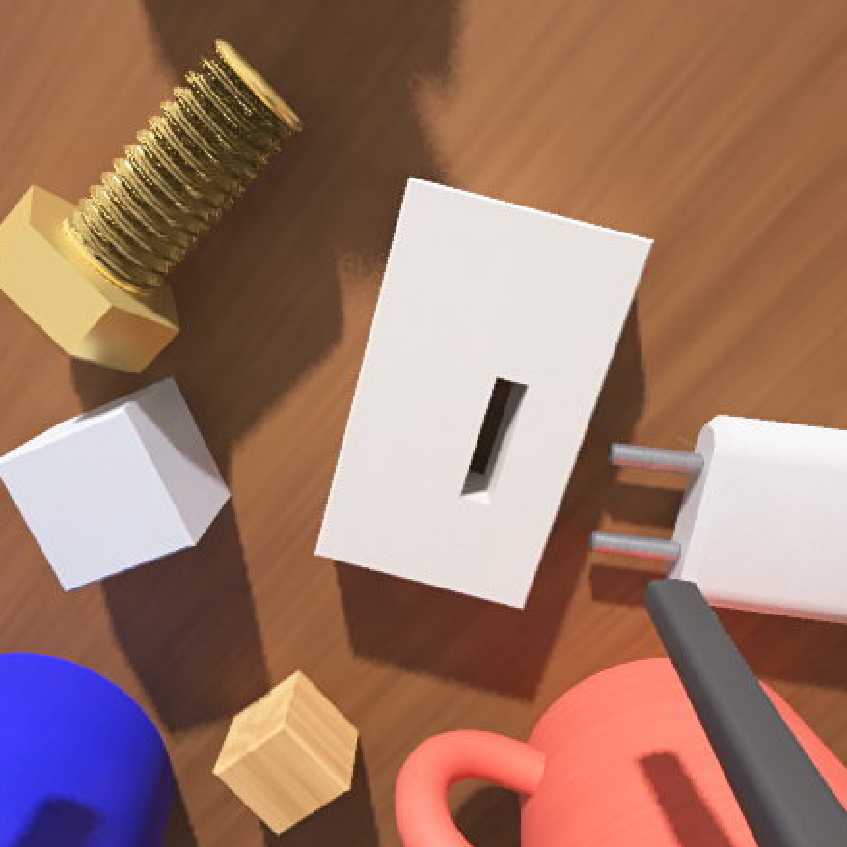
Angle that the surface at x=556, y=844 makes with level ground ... 85 deg
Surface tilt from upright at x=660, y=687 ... 5 deg
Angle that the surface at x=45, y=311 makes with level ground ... 1 deg
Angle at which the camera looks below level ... 75 deg
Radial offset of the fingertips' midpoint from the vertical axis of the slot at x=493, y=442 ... 1.3 in
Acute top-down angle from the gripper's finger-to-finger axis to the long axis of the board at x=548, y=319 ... 76 deg
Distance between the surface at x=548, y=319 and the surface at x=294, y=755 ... 4.1 in
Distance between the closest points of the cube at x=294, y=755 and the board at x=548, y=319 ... 1.5 in
